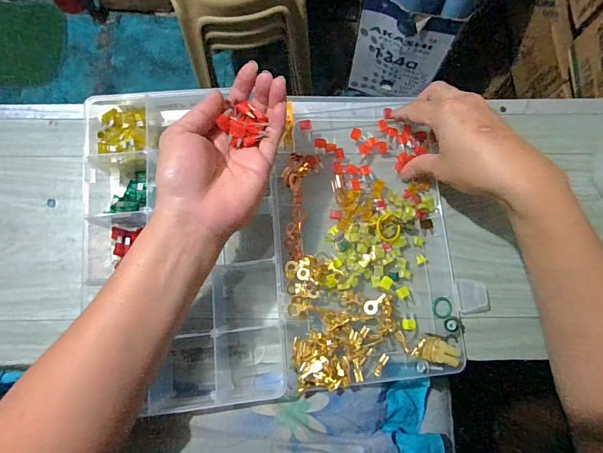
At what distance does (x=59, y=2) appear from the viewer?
129.5 centimetres

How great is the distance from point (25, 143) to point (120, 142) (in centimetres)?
13.0

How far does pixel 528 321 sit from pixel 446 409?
13.8cm

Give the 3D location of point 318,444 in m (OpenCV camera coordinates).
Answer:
(0.015, 0.188, 0.320)

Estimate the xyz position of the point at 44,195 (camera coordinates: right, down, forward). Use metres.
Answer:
(-0.264, -0.032, 0.381)

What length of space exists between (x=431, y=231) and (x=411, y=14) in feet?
2.403

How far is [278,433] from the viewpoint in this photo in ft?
1.024

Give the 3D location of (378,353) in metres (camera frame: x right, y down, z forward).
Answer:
(0.069, 0.115, 0.334)

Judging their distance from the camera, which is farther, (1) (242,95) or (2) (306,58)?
(2) (306,58)

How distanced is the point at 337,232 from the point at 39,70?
1.740 meters

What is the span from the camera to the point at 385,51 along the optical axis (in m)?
1.037

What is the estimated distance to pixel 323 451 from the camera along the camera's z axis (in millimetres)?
318

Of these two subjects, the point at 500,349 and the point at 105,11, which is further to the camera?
the point at 105,11

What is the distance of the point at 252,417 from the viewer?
0.319 m

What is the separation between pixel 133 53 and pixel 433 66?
1.033m

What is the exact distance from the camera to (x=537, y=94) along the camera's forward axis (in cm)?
92.1

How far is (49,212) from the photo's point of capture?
376mm

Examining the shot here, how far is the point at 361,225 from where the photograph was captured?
0.354m

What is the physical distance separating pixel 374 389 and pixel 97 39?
1506mm

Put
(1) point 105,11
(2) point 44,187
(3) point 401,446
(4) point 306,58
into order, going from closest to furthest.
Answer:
(3) point 401,446 < (2) point 44,187 < (4) point 306,58 < (1) point 105,11

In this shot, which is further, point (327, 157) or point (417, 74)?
point (417, 74)

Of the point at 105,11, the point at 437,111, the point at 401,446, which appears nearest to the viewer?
the point at 437,111

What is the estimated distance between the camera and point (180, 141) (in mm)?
265
